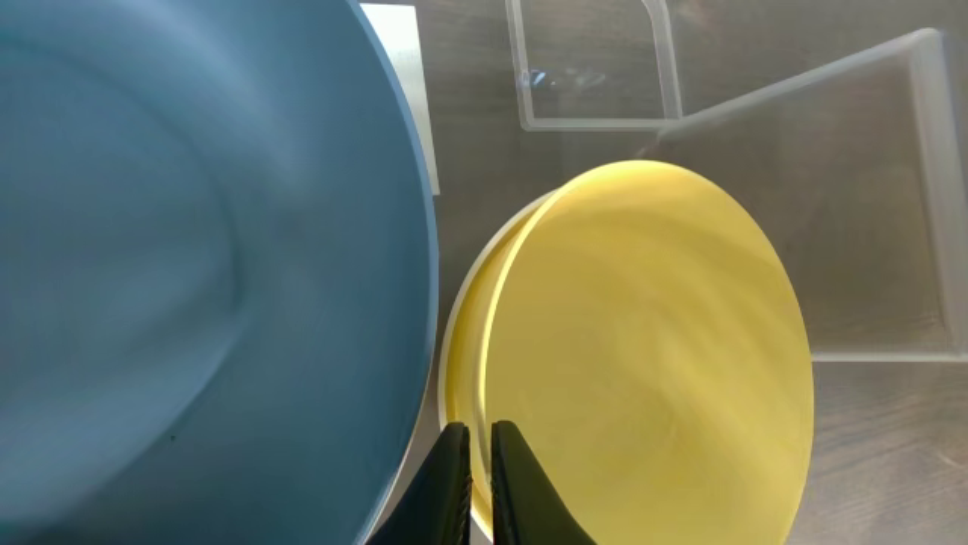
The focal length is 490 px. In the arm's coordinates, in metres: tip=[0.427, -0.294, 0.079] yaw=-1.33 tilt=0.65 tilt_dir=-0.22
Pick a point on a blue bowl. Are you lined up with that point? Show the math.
Blue bowl: at (183, 258)
Spot straight below the gripper: (406, 395)
Gap right in the picture ≈ -0.066 m
Gap up in the picture ≈ 0.042 m
Picture right, in the arm's axes = (cos(yaw), sin(yaw)) = (cos(-1.33), sin(-1.33)) = (0.238, -0.971)
Picture up, in the arm's axes = (-sin(yaw), cos(yaw)) = (0.971, 0.238)
Move = gap right · picture right + gap up · picture up = -0.066 · (0.238, -0.971) + 0.042 · (0.971, 0.238) = (0.025, 0.074) m
New position = tip + move = (0.427, -0.294) + (0.025, 0.074) = (0.452, -0.220) m
Distance to move = √(0.025² + 0.074²) = 0.078 m
Lined up (within 0.02 m)? 0.078 ≥ 0.02, so no
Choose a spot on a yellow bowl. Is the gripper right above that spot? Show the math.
Yellow bowl: at (651, 348)
Spot straight below the gripper: (406, 395)
Gap right in the picture ≈ 0.072 m
Gap up in the picture ≈ 0.017 m
Picture right, in the arm's axes = (cos(yaw), sin(yaw)) = (cos(-1.33), sin(-1.33)) = (0.238, -0.971)
Picture up, in the arm's axes = (-sin(yaw), cos(yaw)) = (0.971, 0.238)
Move = gap right · picture right + gap up · picture up = 0.072 · (0.238, -0.971) + 0.017 · (0.971, 0.238) = (0.034, -0.066) m
New position = tip + move = (0.427, -0.294) + (0.034, -0.066) = (0.461, -0.360) m
Distance to move = √(0.034² + (-0.066)²) = 0.074 m
Lined up (within 0.02 m)? 0.074 ≥ 0.02, so no
